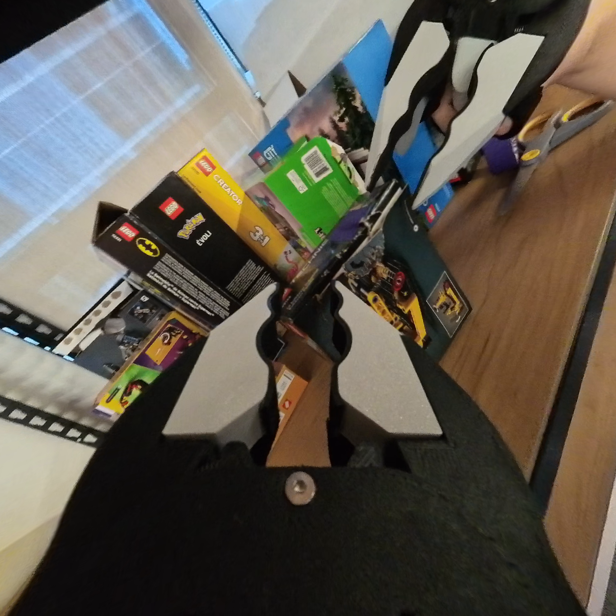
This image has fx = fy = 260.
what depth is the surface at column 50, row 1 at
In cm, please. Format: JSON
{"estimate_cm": 42.4}
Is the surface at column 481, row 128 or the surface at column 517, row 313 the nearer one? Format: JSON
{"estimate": "surface at column 481, row 128"}
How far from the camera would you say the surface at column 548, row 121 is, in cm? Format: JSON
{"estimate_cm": 32.2}
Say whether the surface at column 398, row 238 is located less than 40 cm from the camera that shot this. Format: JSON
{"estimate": true}
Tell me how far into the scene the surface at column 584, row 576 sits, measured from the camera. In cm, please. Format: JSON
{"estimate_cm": 12.9}
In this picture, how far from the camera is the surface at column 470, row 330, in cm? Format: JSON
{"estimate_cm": 23.3}
